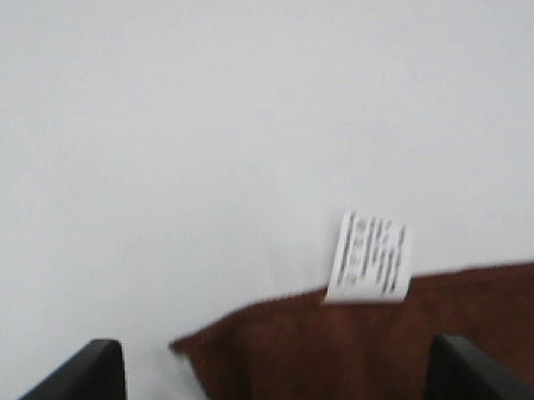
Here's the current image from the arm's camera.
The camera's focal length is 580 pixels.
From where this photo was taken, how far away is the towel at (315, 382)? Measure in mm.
188
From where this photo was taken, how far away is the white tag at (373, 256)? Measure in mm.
202
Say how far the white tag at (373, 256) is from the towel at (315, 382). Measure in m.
0.047
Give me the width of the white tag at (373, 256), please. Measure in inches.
1.0
